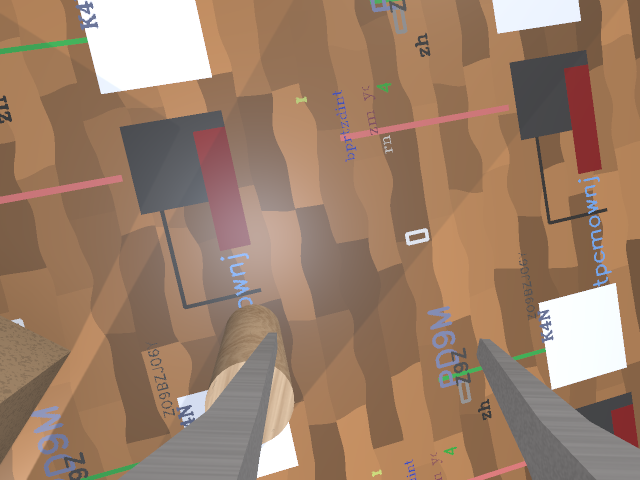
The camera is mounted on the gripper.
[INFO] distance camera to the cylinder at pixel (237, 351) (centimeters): 14.4
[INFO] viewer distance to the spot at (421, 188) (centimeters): 22.6
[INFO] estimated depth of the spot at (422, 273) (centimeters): 22.9
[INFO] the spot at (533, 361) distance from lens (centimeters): 24.5
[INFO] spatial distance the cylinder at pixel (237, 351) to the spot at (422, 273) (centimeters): 12.6
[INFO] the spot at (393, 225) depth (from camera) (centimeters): 22.5
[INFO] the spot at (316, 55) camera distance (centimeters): 21.2
